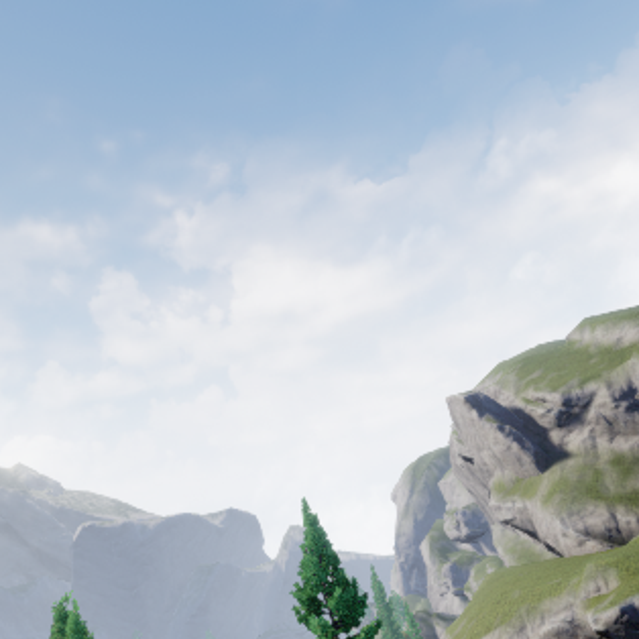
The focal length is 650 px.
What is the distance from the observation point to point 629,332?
81.3m

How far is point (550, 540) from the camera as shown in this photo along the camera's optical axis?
71.6 meters

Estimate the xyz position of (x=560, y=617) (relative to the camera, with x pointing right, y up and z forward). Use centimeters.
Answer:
(1781, -2329, 5437)

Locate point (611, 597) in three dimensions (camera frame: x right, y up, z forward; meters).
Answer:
(20.35, -20.40, 51.78)

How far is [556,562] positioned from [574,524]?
15.3ft

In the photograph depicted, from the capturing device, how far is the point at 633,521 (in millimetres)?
66769

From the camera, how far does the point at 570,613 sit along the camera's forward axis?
54186mm

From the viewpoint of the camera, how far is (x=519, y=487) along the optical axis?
79.8 meters

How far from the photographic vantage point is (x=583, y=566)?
5798cm

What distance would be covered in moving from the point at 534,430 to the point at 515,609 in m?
28.8

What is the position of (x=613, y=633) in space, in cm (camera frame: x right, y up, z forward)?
(1982, -2229, 5000)

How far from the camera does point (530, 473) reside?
79282 mm

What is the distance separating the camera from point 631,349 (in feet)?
258

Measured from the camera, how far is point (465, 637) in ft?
197
